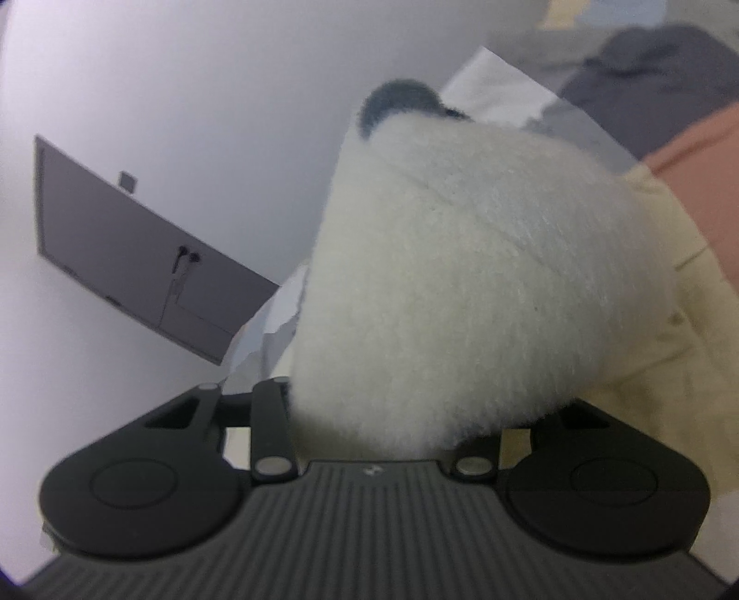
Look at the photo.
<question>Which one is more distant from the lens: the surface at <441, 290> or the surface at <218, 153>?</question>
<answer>surface at <218, 153></answer>
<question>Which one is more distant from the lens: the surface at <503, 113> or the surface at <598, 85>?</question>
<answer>surface at <503, 113></answer>
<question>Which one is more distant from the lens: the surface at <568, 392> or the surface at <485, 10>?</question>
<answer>surface at <485, 10></answer>
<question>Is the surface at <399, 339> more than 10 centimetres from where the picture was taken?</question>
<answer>No</answer>
